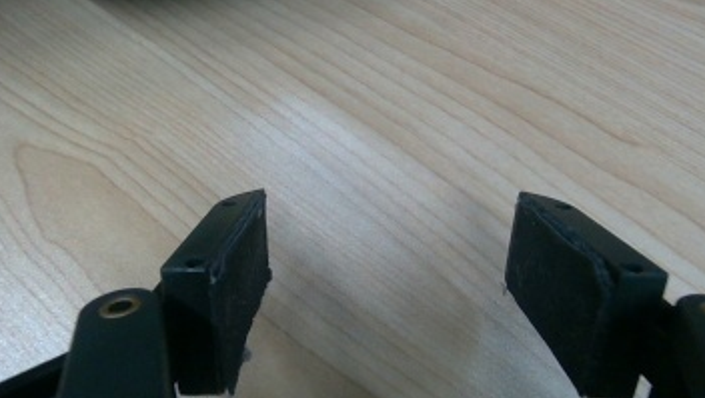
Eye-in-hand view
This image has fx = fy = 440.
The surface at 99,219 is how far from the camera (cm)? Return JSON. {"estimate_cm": 12.0}
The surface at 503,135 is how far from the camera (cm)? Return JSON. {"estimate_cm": 14.5}
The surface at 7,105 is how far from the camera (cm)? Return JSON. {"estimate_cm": 13.5}
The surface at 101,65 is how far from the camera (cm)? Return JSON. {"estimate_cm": 14.5}
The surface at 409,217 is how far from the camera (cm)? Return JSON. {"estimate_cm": 12.8}
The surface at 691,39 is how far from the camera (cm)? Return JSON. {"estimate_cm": 17.5}
